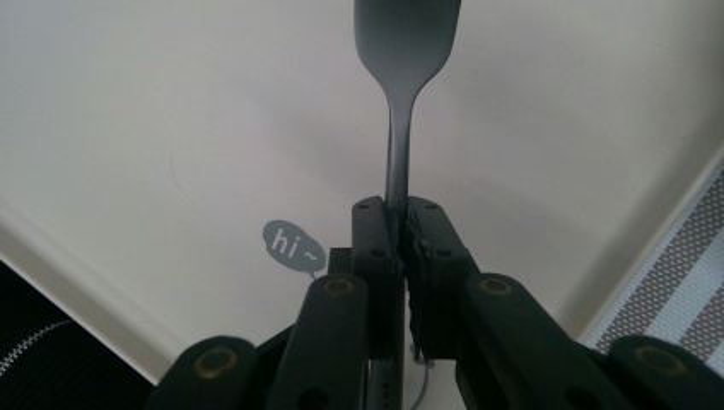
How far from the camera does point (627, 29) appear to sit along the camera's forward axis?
0.143 meters

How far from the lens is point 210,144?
0.175m

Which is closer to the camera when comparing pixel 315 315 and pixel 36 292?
pixel 315 315

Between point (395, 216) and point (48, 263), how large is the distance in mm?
194

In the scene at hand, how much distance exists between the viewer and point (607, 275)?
0.456 ft

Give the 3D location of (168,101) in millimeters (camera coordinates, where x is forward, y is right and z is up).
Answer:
(179, -93, 50)

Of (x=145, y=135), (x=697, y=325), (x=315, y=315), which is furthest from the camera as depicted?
(x=145, y=135)

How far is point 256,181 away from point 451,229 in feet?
0.364

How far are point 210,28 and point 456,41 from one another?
0.114 m

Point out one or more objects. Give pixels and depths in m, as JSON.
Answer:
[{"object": "fork", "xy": [402, 103], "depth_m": 0.091}]

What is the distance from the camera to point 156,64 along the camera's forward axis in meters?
0.180

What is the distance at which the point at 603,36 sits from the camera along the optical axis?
144 mm

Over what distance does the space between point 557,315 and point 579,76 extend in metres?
0.096

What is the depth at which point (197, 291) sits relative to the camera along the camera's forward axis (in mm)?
177

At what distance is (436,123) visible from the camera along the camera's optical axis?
0.157m

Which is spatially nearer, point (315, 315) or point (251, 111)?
point (315, 315)

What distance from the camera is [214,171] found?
17.5cm

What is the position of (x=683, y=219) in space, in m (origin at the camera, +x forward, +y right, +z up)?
(0.143, 0.125, -0.006)
